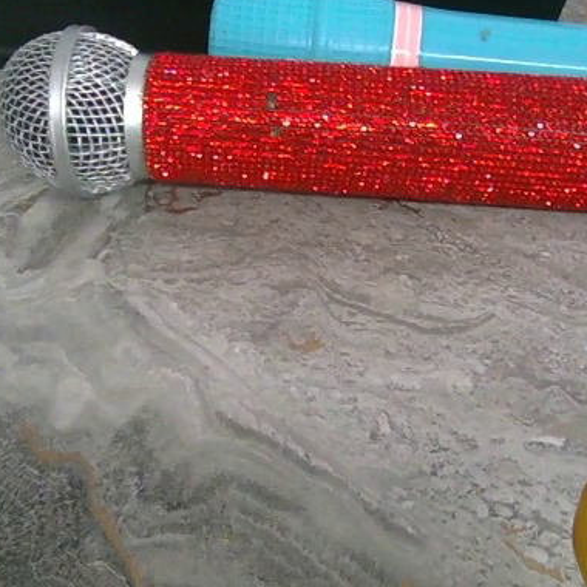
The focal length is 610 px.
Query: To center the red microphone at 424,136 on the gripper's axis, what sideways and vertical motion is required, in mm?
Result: The gripper should go 44 mm to the right and 37 mm up.
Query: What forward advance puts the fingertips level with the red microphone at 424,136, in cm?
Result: 10.8 cm from the fingertips.
